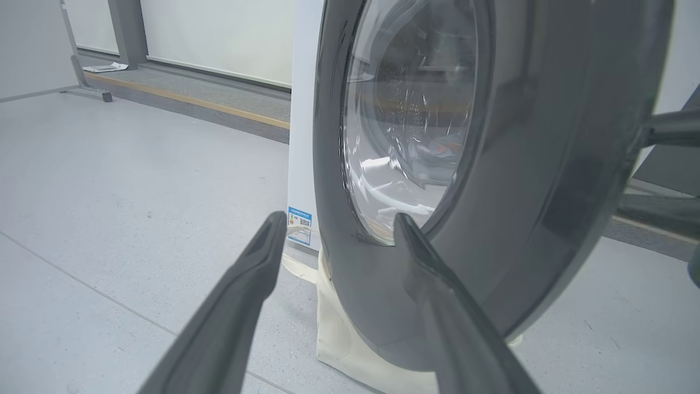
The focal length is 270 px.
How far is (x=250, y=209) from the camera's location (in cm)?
87.3

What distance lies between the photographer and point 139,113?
4.636 ft

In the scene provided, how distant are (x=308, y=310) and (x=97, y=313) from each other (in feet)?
1.42

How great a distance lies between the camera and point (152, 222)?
763mm

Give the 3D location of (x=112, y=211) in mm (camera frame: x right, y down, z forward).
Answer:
(-709, 56, 777)

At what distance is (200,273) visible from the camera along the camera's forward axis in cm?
64.2

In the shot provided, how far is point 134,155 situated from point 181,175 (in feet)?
0.87

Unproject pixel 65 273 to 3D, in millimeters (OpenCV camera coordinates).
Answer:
(-653, 187, 583)

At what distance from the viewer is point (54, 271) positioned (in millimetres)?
584

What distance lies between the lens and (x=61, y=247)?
0.64 metres

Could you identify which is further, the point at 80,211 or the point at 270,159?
the point at 270,159

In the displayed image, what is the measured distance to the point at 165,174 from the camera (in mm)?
975

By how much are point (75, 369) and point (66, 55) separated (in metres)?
1.64

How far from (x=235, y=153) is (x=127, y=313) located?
2.572 ft

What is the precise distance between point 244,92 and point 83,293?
122.8 centimetres

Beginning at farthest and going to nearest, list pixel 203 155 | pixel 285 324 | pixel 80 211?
1. pixel 203 155
2. pixel 80 211
3. pixel 285 324

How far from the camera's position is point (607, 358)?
1.973 ft

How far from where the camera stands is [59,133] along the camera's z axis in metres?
1.12

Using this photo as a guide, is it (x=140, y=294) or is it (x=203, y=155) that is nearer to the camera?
(x=140, y=294)

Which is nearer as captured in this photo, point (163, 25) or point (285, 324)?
point (285, 324)

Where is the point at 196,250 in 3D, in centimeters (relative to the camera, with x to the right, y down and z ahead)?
(-40.3, 15.5, 70.2)

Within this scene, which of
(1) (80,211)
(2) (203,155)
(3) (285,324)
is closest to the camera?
(3) (285,324)

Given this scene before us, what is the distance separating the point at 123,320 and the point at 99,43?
190.0cm
